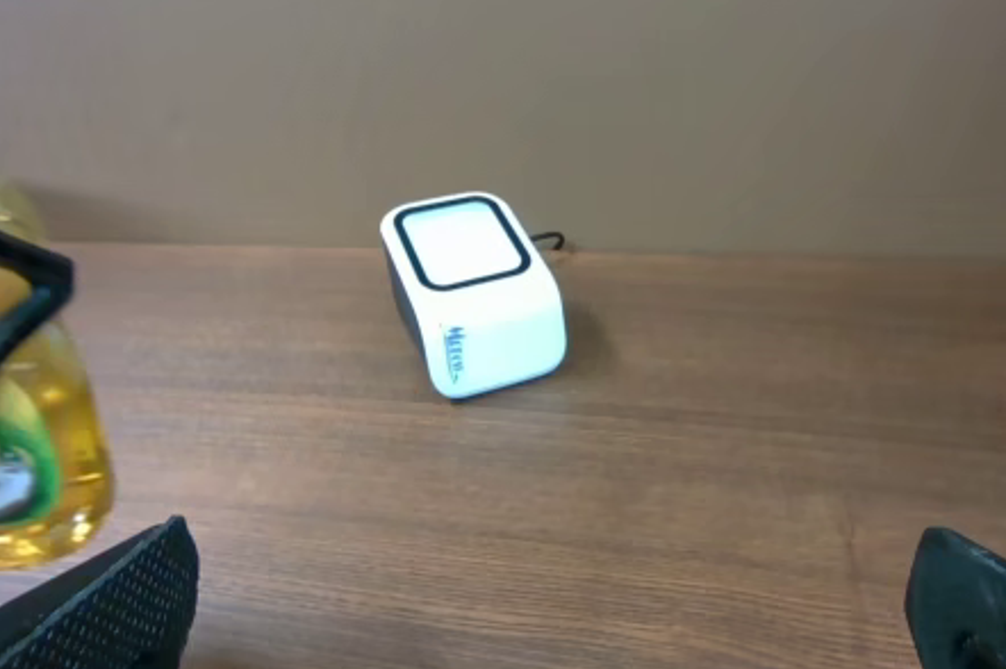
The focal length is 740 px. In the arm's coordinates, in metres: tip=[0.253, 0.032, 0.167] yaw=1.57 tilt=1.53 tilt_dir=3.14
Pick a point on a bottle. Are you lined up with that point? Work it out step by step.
Bottle: pixel (10, 485)
Going straight down, the gripper lands: below the image
Gap right in the image ≈ -0.181 m
Gap up in the image ≈ 0.115 m
Image right, in the arm's axes = (cos(yaw), sin(yaw)) = (cos(1.57), sin(1.57)) = (0.001, 1.000)
Image up, in the arm's axes = (-sin(yaw), cos(yaw)) = (-1.000, 0.001)
Move = gap right × image right + gap up × image up = -0.181 × (0.001, 1.000) + 0.115 × (-1.000, 0.001) = (-0.115, -0.181) m
Goal = tip + move = (0.253, 0.032) + (-0.115, -0.181) = (0.138, -0.149) m
Distance to move = √((-0.115)² + (-0.181)²) = 0.214 m
Lined up (within 0.02 m)? 0.214 ≥ 0.02, so no
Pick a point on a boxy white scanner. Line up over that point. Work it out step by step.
Boxy white scanner: pixel (476, 292)
Going straight down, the gripper lands: below the image
Gap right in the image ≈ -0.051 m
Gap up in the image ≈ 0.325 m
Image right, in the arm's axes = (cos(yaw), sin(yaw)) = (cos(1.57), sin(1.57)) = (0.001, 1.000)
Image up, in the arm's axes = (-sin(yaw), cos(yaw)) = (-1.000, 0.001)
Move = gap right × image right + gap up × image up = -0.051 × (0.001, 1.000) + 0.325 × (-1.000, 0.001) = (-0.325, -0.051) m
Goal = tip + move = (0.253, 0.032) + (-0.325, -0.051) = (-0.072, -0.019) m
Distance to move = √((-0.325)² + (-0.051)²) = 0.329 m
Lined up to begin with (within 0.02 m)? 0.329 ≥ 0.02, so no
